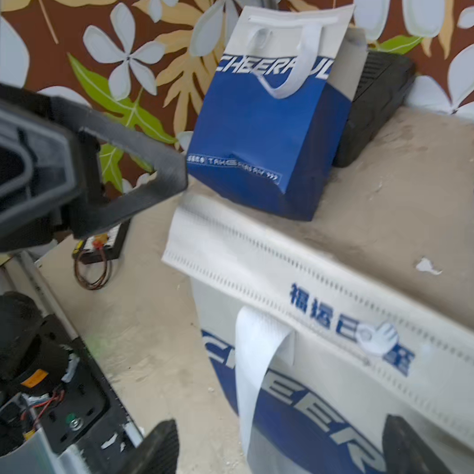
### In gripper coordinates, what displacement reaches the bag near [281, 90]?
Right by 0.1cm, up by 10.0cm, forward by 39.1cm

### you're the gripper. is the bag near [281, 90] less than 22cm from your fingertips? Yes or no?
No

